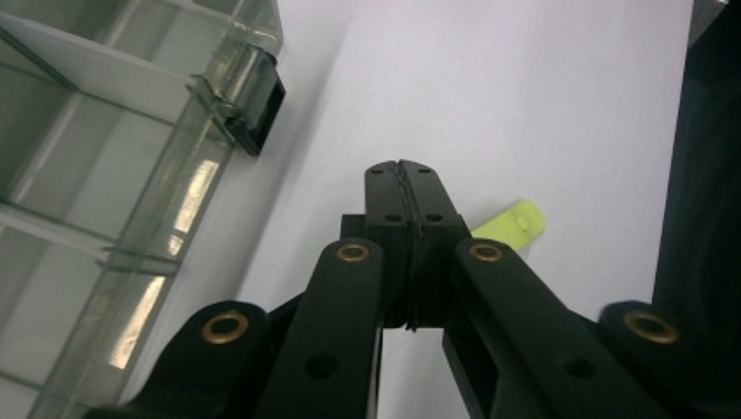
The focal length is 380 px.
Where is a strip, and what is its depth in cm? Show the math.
Position in the image: (511, 224)
Endpoints: (500, 214), (521, 248)
Size in the image = sqrt((521 - 500)^2 + (248 - 214)^2) = 40 px
Physical size ≈ 1.3 cm
Depth = focal length * physical size / size in the image = 380 * 1.3 / 40 = 12.3 cm
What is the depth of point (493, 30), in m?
0.159
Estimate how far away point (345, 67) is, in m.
0.151
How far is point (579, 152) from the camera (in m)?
0.149
